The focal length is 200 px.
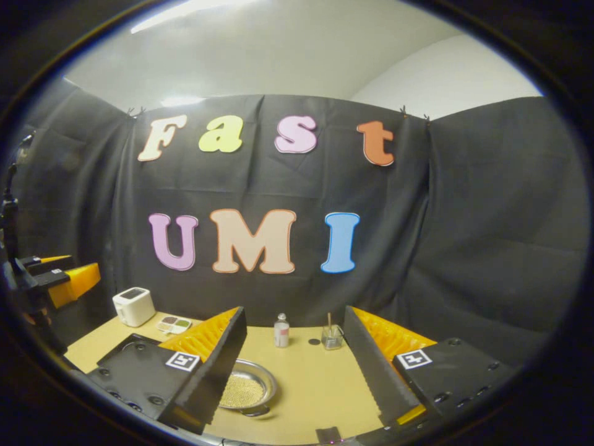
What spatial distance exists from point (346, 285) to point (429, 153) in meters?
0.926

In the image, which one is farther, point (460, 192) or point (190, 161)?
point (190, 161)

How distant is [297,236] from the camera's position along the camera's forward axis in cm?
84.9

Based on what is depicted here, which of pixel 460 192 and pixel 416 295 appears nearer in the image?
pixel 460 192

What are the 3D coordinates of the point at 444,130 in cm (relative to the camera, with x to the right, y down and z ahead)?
(80.0, -57.8, 74.2)

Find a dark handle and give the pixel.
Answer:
(256,410)

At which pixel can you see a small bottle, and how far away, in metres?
(281, 330), 0.679 metres

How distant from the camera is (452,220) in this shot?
68.2 centimetres

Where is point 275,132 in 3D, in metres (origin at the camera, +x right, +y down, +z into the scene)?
(-0.102, -0.484, 0.846)

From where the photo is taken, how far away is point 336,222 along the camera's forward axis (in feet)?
2.813

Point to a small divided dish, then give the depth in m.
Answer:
(175, 324), 0.720 m

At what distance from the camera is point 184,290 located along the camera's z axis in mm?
813

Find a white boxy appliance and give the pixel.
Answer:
(133, 306)

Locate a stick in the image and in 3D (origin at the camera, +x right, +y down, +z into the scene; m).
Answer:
(329, 321), at (0.142, 0.481, 0.759)

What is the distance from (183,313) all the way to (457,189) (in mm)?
1506

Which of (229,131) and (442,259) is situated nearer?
(442,259)

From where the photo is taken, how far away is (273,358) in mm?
601

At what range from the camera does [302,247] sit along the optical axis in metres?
0.852

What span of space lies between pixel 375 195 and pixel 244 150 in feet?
2.121

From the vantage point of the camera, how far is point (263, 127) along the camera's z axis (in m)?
0.843

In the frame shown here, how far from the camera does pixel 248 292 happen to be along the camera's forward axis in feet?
2.761

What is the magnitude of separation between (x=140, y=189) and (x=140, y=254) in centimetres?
38.3
